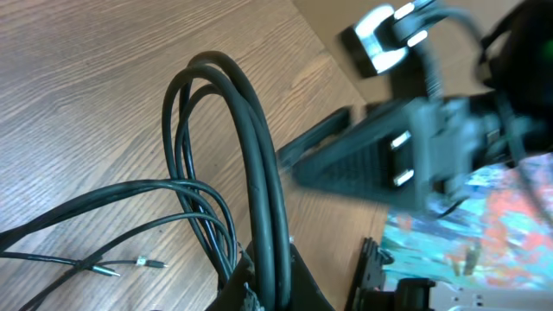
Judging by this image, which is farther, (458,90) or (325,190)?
(458,90)

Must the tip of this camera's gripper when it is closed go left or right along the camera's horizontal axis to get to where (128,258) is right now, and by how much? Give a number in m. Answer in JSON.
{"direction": "left", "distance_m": 0.182}

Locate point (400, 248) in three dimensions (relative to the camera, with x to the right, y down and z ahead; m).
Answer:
(0.586, 0.439, 1.331)

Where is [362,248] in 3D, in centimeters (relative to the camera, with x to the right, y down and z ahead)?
(19.5, 21.1, 64.2)

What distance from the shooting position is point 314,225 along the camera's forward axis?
567 millimetres

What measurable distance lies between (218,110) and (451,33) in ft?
1.923

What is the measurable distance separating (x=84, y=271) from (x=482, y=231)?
1243 millimetres

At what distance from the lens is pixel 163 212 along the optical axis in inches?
15.19

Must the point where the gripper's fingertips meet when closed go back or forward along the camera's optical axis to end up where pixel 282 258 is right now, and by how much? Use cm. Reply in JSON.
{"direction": "back", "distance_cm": 2.8}

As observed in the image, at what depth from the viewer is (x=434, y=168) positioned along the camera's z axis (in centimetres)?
16.0

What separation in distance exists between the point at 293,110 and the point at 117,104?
1.175 ft

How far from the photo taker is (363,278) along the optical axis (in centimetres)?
58.1

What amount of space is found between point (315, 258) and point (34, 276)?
0.419 meters

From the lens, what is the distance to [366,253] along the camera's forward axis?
0.623 m

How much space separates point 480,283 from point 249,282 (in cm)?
156.7

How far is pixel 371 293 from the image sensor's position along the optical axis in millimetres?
537

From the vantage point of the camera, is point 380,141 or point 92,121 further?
point 92,121

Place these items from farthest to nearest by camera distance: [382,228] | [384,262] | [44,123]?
[382,228], [384,262], [44,123]

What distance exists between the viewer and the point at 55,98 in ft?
1.134

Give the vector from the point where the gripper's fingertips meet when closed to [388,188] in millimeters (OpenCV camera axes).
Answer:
(65, -15, 65)

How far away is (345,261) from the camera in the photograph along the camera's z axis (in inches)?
23.29

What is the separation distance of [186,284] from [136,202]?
5.04 inches

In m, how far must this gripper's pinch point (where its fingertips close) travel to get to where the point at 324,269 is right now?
0.500

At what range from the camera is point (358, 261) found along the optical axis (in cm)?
61.8

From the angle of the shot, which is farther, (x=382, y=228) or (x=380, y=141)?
(x=382, y=228)

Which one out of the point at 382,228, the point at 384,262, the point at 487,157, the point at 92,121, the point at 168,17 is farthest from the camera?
the point at 382,228

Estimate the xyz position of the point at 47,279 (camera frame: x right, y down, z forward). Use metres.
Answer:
(-0.239, 0.129, 0.290)
